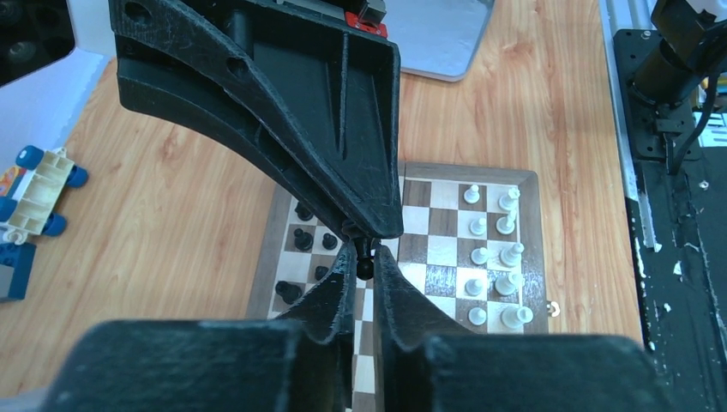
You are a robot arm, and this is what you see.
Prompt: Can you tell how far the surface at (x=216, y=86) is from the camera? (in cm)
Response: Around 15.0 centimeters.

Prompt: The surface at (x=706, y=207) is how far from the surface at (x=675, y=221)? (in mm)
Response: Around 38 millimeters.

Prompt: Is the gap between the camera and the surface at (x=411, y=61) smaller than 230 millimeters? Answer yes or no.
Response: no

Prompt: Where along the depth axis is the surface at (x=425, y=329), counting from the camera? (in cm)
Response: The depth is 7.2 centimeters.

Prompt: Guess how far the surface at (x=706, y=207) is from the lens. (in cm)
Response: Its depth is about 39.5 centimeters.

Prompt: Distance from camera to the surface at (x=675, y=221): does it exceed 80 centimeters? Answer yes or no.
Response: no

